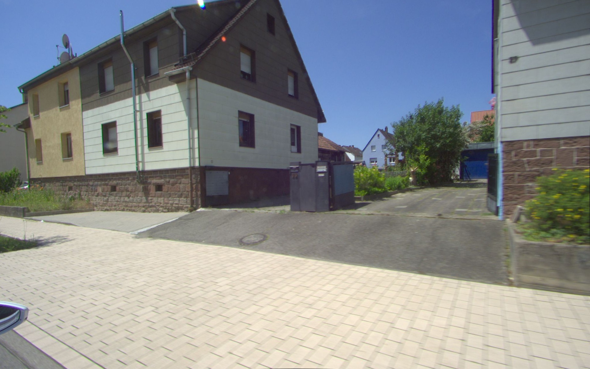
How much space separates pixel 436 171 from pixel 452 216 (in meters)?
10.3

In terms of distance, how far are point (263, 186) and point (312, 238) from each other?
792 centimetres

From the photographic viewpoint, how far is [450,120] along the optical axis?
600 inches

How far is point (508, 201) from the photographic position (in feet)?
20.3

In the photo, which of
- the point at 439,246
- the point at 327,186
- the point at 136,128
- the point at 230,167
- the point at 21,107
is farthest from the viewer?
the point at 21,107

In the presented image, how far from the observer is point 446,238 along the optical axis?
5.81 metres

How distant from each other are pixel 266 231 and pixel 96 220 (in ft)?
26.1

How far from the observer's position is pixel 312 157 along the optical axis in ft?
59.5

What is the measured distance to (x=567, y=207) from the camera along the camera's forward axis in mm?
3798

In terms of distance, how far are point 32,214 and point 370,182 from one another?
1537 cm

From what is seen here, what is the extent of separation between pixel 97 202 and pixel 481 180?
24809 mm

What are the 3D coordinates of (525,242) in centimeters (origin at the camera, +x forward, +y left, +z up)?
(396, -303, -65)

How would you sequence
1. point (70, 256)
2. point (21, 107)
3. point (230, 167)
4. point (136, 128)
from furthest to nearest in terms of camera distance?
1. point (21, 107)
2. point (136, 128)
3. point (230, 167)
4. point (70, 256)

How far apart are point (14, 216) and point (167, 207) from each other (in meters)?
8.33

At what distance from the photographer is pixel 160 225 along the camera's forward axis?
9.59 m

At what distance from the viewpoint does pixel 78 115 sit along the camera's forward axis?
1633 cm

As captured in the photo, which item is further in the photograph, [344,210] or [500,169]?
[344,210]

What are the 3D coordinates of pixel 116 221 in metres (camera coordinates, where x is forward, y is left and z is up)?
(11.15, 6.62, -1.11)

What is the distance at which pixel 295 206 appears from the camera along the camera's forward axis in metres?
9.14

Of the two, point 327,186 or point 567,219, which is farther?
point 327,186

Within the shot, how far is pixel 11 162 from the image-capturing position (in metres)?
27.7

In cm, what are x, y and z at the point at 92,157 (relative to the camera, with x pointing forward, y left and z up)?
(1575, 1062, 164)

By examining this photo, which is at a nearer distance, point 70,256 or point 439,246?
point 439,246
